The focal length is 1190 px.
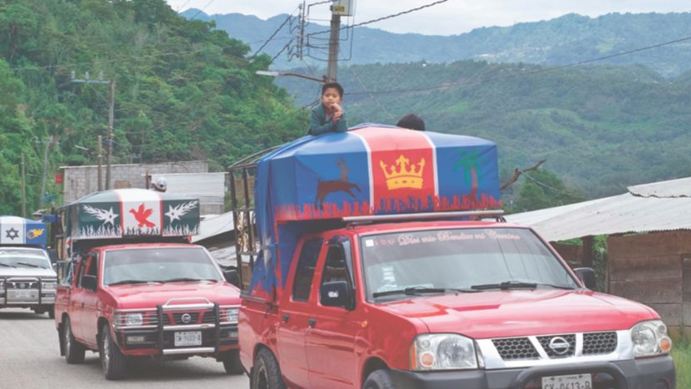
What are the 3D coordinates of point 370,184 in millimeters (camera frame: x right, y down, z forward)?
(205, -77, 9608)

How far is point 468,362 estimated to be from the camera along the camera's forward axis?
7.36m

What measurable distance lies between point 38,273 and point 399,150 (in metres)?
22.2

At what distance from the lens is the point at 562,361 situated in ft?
24.3

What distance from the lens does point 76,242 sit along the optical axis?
22.0 meters

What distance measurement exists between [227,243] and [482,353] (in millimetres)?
40281

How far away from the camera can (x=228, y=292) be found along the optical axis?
16.2 m

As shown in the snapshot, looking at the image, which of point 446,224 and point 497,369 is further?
point 446,224

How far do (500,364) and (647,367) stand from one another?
1036mm

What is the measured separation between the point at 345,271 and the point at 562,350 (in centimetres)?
208

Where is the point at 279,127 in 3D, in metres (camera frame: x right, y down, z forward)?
(-4.29, -4.34, 77.09)

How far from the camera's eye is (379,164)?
964 centimetres

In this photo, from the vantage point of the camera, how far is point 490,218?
10.3m

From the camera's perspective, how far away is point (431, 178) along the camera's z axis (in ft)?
32.1

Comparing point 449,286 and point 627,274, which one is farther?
point 627,274

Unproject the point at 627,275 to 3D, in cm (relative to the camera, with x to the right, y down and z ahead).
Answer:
(460, 132, 1933)

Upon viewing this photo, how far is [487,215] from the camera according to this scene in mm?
10032

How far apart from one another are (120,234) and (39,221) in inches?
739

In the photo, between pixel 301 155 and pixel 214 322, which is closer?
pixel 301 155

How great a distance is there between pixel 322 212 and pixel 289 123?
68320 mm

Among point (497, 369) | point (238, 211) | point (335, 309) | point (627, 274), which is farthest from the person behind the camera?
point (627, 274)

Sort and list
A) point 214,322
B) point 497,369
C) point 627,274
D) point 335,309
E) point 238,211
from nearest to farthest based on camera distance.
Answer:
1. point 497,369
2. point 335,309
3. point 238,211
4. point 214,322
5. point 627,274

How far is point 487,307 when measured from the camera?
7.74m
